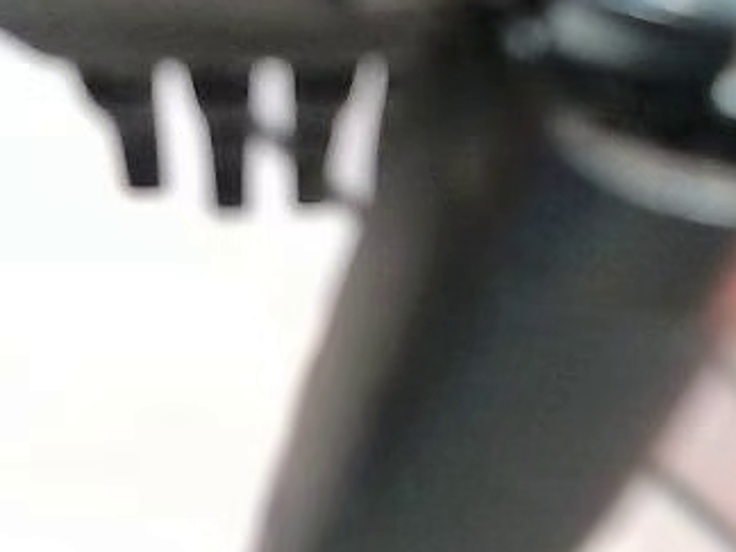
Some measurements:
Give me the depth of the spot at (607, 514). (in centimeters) 6.9 cm
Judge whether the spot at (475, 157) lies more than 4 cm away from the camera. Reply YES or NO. YES
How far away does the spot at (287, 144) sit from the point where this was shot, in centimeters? 14.7 cm
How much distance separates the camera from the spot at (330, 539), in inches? 3.0 in
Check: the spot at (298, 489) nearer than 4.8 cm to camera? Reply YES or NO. NO
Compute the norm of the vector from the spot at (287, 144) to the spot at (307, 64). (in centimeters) 8.3 cm
